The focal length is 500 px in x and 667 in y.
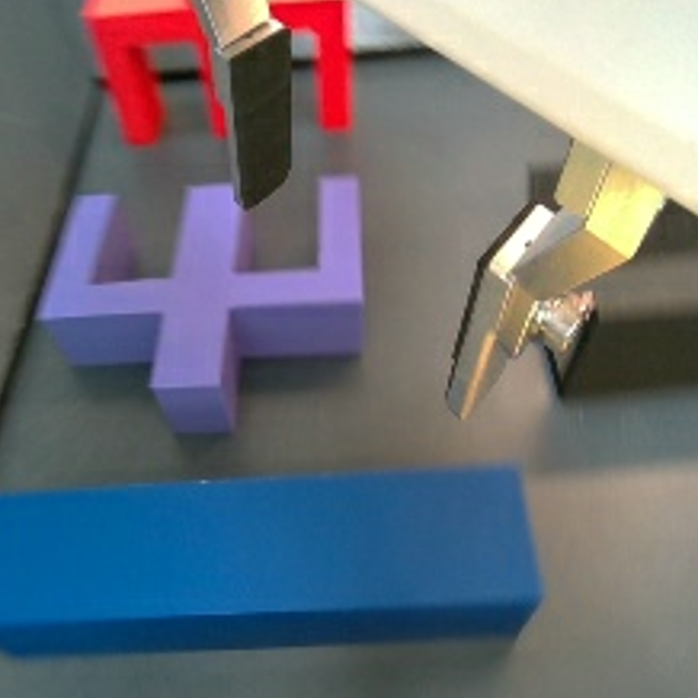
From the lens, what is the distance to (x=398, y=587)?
0.539 ft

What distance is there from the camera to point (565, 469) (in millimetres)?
223

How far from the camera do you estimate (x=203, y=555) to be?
0.17m

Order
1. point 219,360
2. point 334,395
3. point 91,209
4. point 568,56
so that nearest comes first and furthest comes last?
point 568,56 < point 219,360 < point 334,395 < point 91,209

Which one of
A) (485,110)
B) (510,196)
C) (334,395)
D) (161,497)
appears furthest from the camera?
(485,110)

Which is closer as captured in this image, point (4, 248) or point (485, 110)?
point (4, 248)

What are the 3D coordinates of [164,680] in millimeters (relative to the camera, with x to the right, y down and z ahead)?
(-70, 95, 184)

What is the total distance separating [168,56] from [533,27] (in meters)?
0.38

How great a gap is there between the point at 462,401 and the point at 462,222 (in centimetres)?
16.9

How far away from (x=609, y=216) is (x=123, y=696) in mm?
198

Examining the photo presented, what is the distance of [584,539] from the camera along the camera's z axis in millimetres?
208

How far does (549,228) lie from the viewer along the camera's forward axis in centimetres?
11.6

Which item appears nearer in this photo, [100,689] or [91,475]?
[100,689]

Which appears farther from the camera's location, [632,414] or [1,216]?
[1,216]

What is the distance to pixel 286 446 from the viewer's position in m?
0.23

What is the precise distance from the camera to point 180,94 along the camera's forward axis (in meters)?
0.37

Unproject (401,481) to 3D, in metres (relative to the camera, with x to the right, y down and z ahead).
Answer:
(0.019, 0.036, 0.182)

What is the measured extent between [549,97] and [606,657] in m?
0.18

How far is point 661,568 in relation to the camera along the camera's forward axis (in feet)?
0.66

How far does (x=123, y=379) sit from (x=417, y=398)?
0.15 meters

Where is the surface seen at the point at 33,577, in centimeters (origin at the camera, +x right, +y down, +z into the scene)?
(-11.0, 6.0, 16.7)

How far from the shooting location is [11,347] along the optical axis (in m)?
0.25

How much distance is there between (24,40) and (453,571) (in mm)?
366
